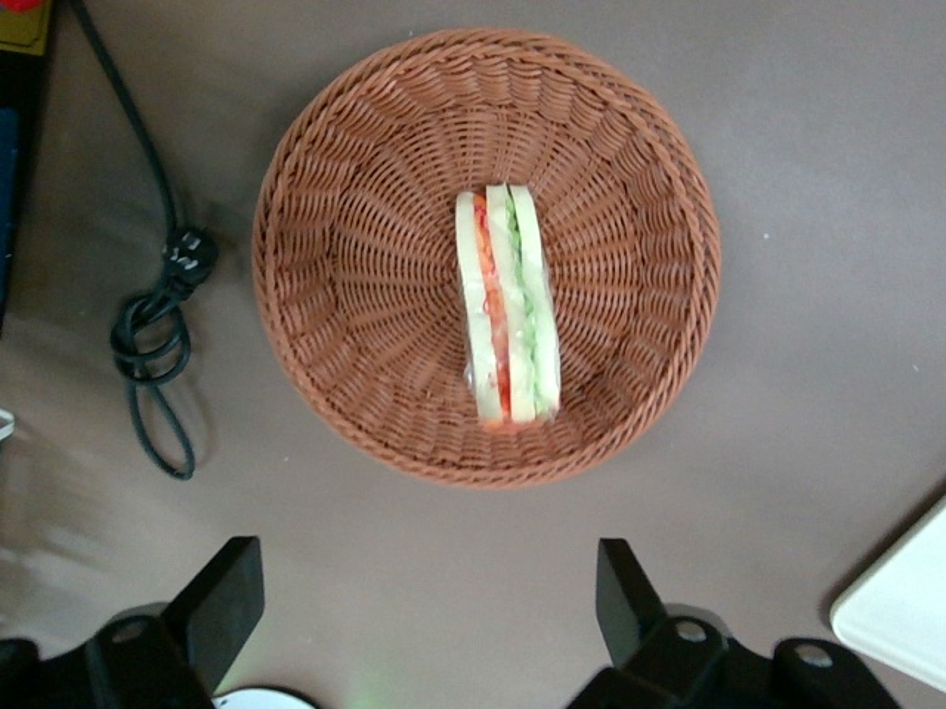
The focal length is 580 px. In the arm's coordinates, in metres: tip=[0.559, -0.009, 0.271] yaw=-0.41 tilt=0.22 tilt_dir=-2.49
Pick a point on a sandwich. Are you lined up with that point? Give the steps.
Sandwich: pixel (507, 305)
Spot straight below the gripper: (485, 349)
Offset right in the image ≈ 0.011 m
Offset up in the image ≈ 0.021 m
Image right, in the arm's axes = (cos(yaw), sin(yaw)) = (cos(-0.41), sin(-0.41)) = (0.917, -0.399)
Image up, in the arm's axes = (-sin(yaw), cos(yaw)) = (0.399, 0.917)
Move = offset right × image right + offset up × image up = 0.011 × (0.917, -0.399) + 0.021 × (0.399, 0.917) = (0.018, 0.015) m
New position = tip + move = (0.559, -0.009) + (0.018, 0.015) = (0.577, 0.006) m
Distance to move = √(0.018² + 0.015²) = 0.023 m
Lined up (within 0.02 m)? 0.023 ≥ 0.02, so no
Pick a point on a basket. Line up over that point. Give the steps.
Basket: pixel (318, 220)
Spot straight below the gripper: (485, 349)
Offset right in the image ≈ -0.121 m
Offset up in the image ≈ 0.060 m
Image right, in the arm's axes = (cos(yaw), sin(yaw)) = (cos(-0.41), sin(-0.41)) = (0.917, -0.399)
Image up, in the arm's axes = (-sin(yaw), cos(yaw)) = (0.399, 0.917)
Move = offset right × image right + offset up × image up = -0.121 × (0.917, -0.399) + 0.060 × (0.399, 0.917) = (-0.087, 0.103) m
New position = tip + move = (0.559, -0.009) + (-0.087, 0.103) = (0.472, 0.094) m
Distance to move = √((-0.087)² + 0.103²) = 0.135 m
Already lined up (within 0.02 m)? 0.135 ≥ 0.02, so no
